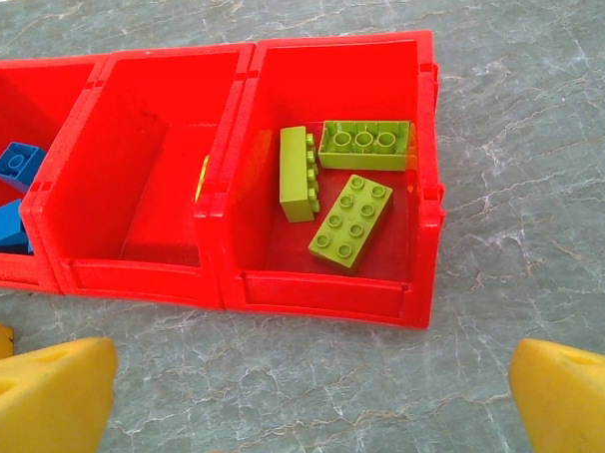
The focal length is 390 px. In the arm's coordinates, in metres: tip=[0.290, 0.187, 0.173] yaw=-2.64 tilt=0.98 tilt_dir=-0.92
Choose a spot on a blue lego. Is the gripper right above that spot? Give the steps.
Blue lego: at (17, 165)
Spot straight below the gripper: (373, 398)
Offset right in the image ≈ -0.278 m
Offset up in the image ≈ 0.177 m
Image right, in the arm's axes = (cos(yaw), sin(yaw)) = (cos(-2.64), sin(-2.64)) = (-0.877, -0.481)
Image up, in the arm's axes = (-sin(yaw), cos(yaw)) = (0.481, -0.877)
Move = offset right × image right + offset up × image up = -0.278 × (-0.877, -0.481) + 0.177 × (0.481, -0.877) = (0.329, -0.022) m
Goal = tip + move = (0.290, 0.187) + (0.329, -0.022) = (0.619, 0.165) m
Distance to move = √(0.329² + (-0.022)²) = 0.330 m
Lined up (within 0.02 m)? 0.330 ≥ 0.02, so no
